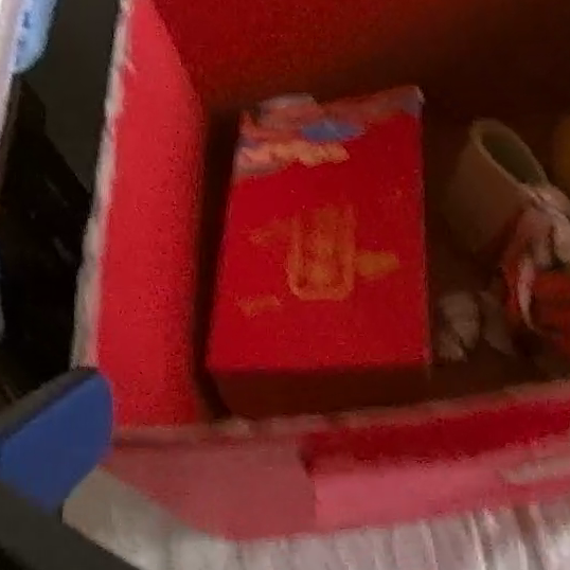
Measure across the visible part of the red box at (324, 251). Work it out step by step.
True size: about 7.9 cm
Endpoints: (220, 256), (426, 248)
Apparent size = sqrt((426 - 220)^2 + (256 - 248)^2) = 206 px
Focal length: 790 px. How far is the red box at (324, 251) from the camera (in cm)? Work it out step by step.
Depth = focal length * true size / apparent size = 790 * 7.9 / 206 = 30.3 cm
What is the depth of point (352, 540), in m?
0.28
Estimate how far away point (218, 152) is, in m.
0.36
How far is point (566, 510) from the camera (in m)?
0.27
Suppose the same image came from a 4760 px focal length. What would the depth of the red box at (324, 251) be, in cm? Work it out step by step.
Depth = focal length * true size / apparent size = 4760 * 7.9 / 206 = 182.5 cm
